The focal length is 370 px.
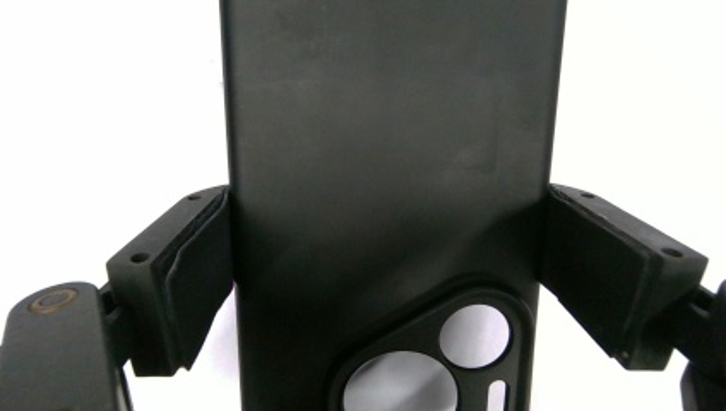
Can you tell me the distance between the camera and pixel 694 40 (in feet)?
0.370

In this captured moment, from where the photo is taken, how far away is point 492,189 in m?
0.084

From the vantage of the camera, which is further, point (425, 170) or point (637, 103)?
point (637, 103)

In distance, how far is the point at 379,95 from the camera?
7.8 centimetres

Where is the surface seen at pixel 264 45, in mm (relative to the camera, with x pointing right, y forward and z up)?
(-20, 76, 33)

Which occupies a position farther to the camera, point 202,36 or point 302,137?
point 202,36

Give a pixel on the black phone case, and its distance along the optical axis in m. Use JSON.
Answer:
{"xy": [386, 172], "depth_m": 0.081}

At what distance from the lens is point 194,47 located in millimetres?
112

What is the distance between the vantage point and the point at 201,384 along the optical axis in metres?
0.132

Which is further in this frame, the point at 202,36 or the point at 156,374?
the point at 202,36

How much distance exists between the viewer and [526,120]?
3.21 inches

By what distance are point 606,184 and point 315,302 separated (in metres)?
0.101

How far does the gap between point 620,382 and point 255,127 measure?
0.495ft

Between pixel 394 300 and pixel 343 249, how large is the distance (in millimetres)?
17

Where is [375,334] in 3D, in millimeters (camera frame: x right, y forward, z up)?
(3, 89, -31)

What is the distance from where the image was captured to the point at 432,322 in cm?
8.7

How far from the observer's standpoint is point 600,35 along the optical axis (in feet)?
0.369

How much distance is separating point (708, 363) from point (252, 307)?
0.286 ft
